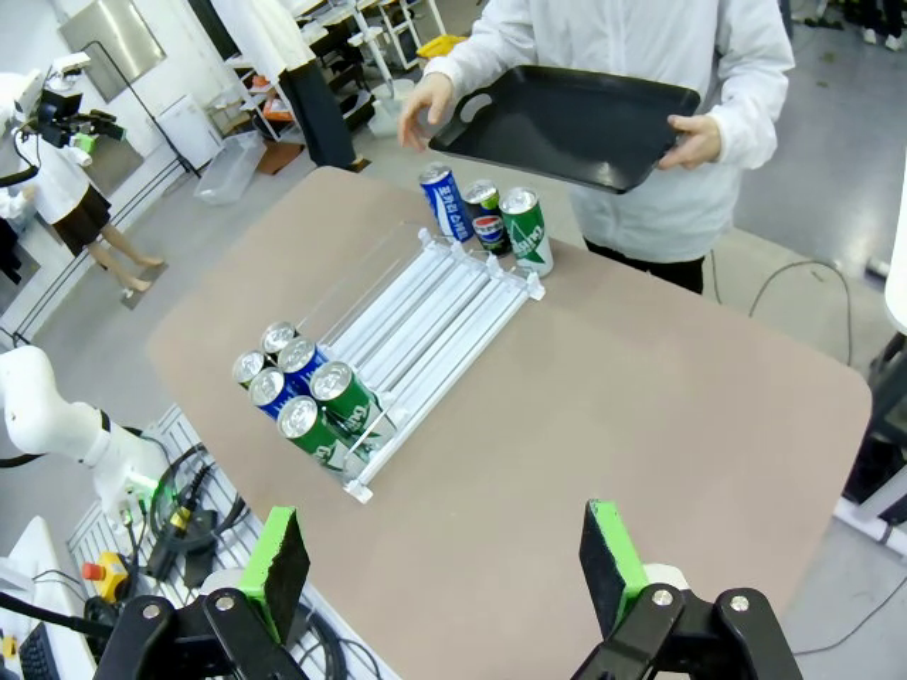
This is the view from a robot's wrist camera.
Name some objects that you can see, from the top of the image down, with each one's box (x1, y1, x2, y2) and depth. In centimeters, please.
- yellow basket: [417, 35, 466, 60], 286.9 cm
- white trash bin: [368, 79, 415, 137], 271.2 cm
- clear plastic bin: [194, 132, 266, 205], 311.2 cm
- blue soda can: [419, 163, 473, 242], 73.0 cm
- black soda can: [462, 180, 512, 256], 69.3 cm
- green soda can: [500, 187, 554, 278], 63.4 cm
- white can rack: [298, 225, 546, 503], 75.6 cm
- blue soda can: [278, 337, 327, 397], 59.1 cm
- green soda can: [310, 361, 397, 446], 54.8 cm
- blue soda can: [248, 367, 298, 419], 57.6 cm
- green soda can: [278, 397, 351, 472], 53.5 cm

